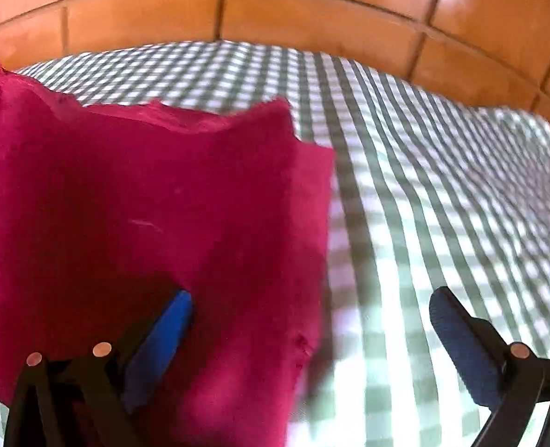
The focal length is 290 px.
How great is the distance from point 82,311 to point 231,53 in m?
0.41

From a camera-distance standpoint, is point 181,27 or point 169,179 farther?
point 181,27

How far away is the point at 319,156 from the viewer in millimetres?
196

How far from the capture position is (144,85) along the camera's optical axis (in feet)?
1.01

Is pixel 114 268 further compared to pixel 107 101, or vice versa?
pixel 107 101

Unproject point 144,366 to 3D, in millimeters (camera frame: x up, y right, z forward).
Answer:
(-43, -41, 73)

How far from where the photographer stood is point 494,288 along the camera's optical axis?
0.15 m

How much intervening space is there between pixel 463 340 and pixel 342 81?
35.8 centimetres

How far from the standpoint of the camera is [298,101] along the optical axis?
30.4cm

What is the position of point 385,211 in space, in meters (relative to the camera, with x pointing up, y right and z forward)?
(0.008, 0.074, 0.182)

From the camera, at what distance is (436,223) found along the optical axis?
7.56 inches

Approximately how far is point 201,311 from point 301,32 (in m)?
0.49

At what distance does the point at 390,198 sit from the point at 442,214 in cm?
5.3

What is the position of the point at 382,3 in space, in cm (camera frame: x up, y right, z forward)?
(38.8, 17.6, 36.4)

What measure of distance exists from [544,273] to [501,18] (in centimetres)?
53.2

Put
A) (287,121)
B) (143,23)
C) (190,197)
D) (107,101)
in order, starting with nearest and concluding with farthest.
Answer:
(190,197), (287,121), (107,101), (143,23)

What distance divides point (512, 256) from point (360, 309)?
16.8cm

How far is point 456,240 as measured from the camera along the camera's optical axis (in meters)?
0.18

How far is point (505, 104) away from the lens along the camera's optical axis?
0.45 m

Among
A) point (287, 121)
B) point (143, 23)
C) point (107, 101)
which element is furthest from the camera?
point (143, 23)

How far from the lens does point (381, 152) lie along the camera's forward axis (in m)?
0.24

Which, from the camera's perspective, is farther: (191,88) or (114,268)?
(191,88)

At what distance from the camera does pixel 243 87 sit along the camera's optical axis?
31.1 centimetres
